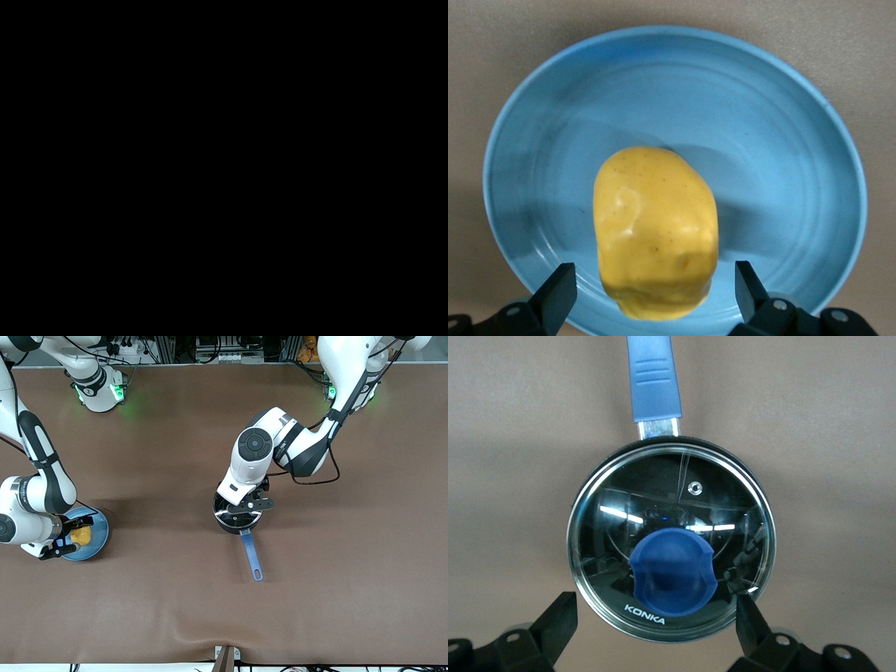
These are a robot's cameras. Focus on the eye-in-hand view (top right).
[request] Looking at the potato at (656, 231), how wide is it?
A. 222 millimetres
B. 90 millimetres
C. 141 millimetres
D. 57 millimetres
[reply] D. 57 millimetres
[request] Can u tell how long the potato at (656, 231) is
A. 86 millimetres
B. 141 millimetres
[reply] A. 86 millimetres
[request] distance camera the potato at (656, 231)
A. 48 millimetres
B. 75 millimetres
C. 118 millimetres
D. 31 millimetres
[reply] C. 118 millimetres
